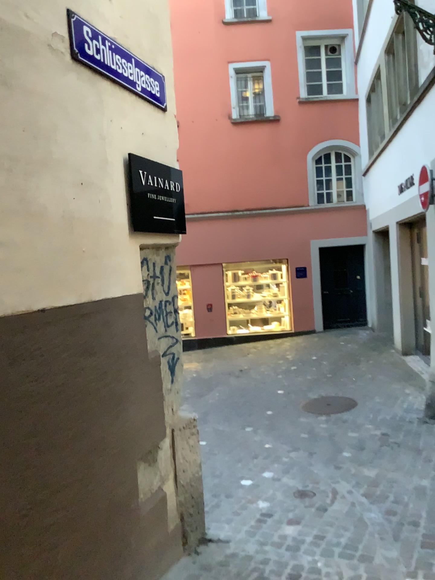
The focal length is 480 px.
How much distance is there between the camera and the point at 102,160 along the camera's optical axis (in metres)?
2.30

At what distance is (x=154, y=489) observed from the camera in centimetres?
263

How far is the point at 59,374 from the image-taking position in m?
1.92

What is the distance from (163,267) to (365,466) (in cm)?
270

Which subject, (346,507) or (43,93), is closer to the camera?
(43,93)

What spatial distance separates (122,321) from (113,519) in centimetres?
91

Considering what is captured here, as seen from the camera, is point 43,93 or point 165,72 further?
point 165,72

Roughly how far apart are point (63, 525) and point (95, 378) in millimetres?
590

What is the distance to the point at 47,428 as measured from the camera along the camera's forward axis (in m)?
1.85

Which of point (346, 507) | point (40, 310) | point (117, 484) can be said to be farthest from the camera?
point (346, 507)

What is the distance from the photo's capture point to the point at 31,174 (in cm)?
183

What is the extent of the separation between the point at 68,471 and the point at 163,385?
846 mm

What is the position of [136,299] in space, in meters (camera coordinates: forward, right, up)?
(2.53, -0.42, -0.08)

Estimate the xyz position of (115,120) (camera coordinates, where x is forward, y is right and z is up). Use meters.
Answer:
(2.41, -0.51, 0.82)

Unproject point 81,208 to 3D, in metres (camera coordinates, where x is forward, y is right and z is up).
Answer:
(2.13, -0.60, 0.33)

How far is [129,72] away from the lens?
252 centimetres

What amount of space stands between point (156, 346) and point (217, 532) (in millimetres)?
1428

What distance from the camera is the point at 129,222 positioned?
2486 mm

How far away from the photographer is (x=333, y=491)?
378 centimetres

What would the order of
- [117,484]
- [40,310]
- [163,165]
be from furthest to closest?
1. [163,165]
2. [117,484]
3. [40,310]

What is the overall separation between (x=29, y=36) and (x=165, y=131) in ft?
3.66

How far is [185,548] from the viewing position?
2.97 metres
